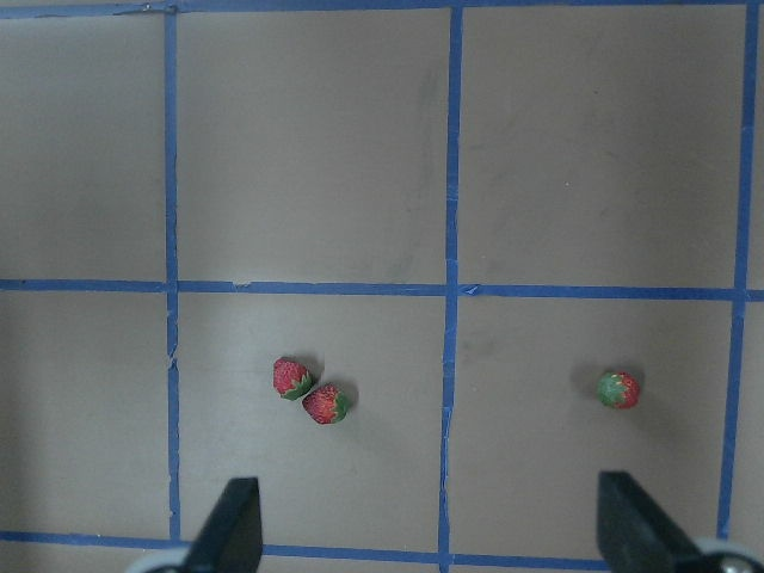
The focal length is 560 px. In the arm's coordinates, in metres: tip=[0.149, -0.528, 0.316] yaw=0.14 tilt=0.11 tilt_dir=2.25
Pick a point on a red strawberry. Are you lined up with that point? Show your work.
Red strawberry: pixel (327, 405)
Going straight down, the gripper lands at: (423, 351)
Error right in the image ~ -0.079 m
Error up in the image ~ -0.040 m
Image right, in the arm's axes = (cos(yaw), sin(yaw)) = (cos(0.14), sin(0.14)) = (0.990, 0.140)
Image up, in the arm's axes = (-sin(yaw), cos(yaw)) = (-0.140, 0.990)
Move = error right * image right + error up * image up = -0.079 * (0.990, 0.140) + (-0.040) * (-0.140, 0.990) = (-0.073, -0.051) m
Goal = tip + move = (0.149, -0.528) + (-0.073, -0.051) = (0.076, -0.579) m
Length of the move = sqrt((-0.073)**2 + (-0.051)**2) = 0.089 m
Lined up (within 0.02 m)? 0.089 >= 0.02, so no
